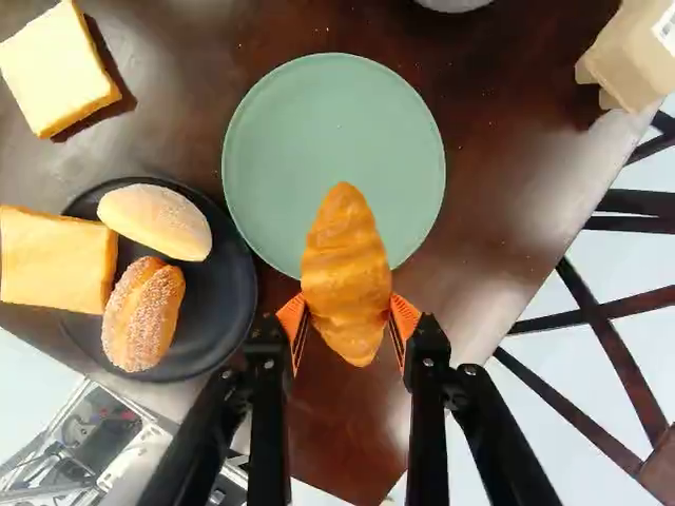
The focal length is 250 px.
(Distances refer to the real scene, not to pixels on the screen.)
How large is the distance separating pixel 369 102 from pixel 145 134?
26.3 cm

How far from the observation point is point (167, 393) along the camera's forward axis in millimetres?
339

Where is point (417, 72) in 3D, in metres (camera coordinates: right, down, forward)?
(0.080, -0.222, 0.289)

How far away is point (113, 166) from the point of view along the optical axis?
29.3cm

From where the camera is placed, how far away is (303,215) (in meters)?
0.296

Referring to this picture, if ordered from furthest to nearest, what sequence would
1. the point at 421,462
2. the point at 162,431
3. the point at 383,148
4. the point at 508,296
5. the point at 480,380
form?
1. the point at 162,431
2. the point at 508,296
3. the point at 383,148
4. the point at 480,380
5. the point at 421,462

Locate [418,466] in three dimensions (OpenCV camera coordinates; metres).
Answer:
(0.024, 0.069, 0.084)

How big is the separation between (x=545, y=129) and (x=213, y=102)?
1.306 ft

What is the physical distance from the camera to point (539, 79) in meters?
0.294

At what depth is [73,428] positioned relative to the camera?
24.43 inches

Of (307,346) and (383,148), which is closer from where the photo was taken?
(383,148)

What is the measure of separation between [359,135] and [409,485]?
0.289 meters

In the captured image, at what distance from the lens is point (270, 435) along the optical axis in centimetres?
9.4

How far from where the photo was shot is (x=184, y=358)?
330 millimetres

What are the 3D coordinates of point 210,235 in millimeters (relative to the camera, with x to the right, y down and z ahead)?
(-161, -32, 293)

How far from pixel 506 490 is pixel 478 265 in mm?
275

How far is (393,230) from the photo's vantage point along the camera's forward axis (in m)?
0.296

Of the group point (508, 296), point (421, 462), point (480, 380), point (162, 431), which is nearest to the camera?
point (421, 462)

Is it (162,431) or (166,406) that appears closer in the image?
(166,406)

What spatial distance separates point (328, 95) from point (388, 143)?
0.083 meters

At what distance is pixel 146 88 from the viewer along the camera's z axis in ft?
0.924

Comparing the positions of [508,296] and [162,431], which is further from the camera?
[162,431]

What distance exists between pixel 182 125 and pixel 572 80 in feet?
1.542
